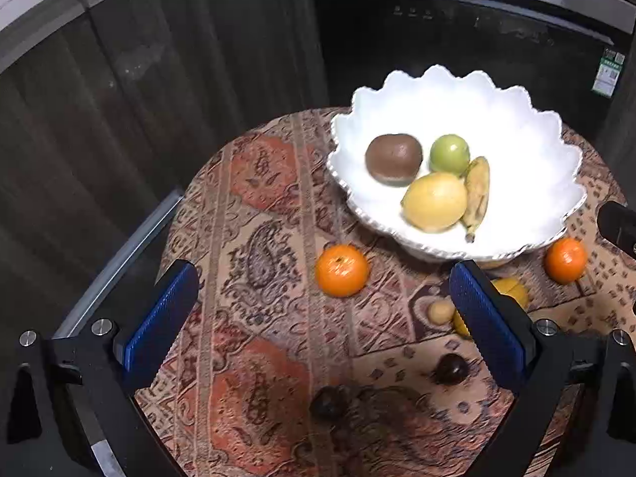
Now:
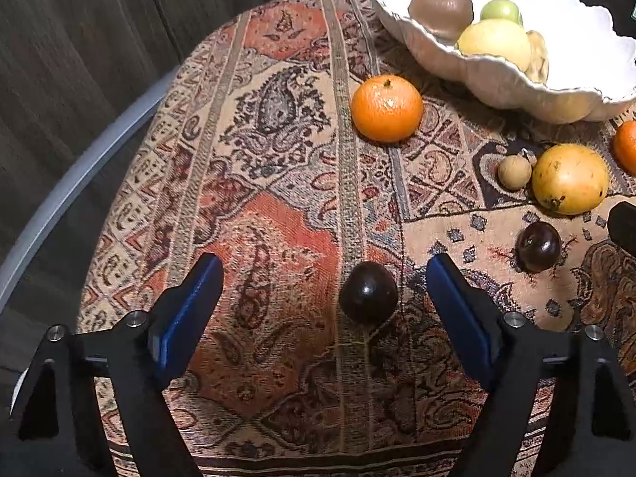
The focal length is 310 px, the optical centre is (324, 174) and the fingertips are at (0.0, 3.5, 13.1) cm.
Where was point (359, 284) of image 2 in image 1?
[321, 401]
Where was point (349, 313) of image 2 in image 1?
[316, 416]
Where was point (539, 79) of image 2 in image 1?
[475, 218]
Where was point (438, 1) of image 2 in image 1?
[390, 151]
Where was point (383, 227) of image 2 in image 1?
[339, 360]
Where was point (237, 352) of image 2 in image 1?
[250, 438]
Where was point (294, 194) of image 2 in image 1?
[278, 337]
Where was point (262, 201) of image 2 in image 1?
[257, 343]
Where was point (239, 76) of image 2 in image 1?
[229, 228]
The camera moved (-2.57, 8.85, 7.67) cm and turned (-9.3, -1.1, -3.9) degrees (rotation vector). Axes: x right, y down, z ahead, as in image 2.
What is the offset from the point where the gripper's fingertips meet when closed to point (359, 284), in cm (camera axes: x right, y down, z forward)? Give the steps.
Same point in image 1: (321, 401)
Lens distortion: too large to triangulate
Depth ≈ 13.4 cm
Right of the camera ≈ 1.6 cm
Down from the camera ≈ 5.0 cm
From the fingertips = (right, down, depth) - fingertips = (1.6, 5.0, 13.4) - (0.0, 3.5, 13.1) = (1.6, 1.5, 0.3) cm
Between the fingers? maybe
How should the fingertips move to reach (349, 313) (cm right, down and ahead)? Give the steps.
Same point in image 1: (316, 416)
Lens distortion: too large to triangulate
Depth ≈ 13.6 cm
Right of the camera ≈ 1.2 cm
Down from the camera ≈ 6.6 cm
From the fingertips = (right, down, depth) - fingertips = (1.2, 6.6, 13.6) - (0.0, 3.5, 13.1) = (1.2, 3.1, 0.5) cm
Between the fingers? no
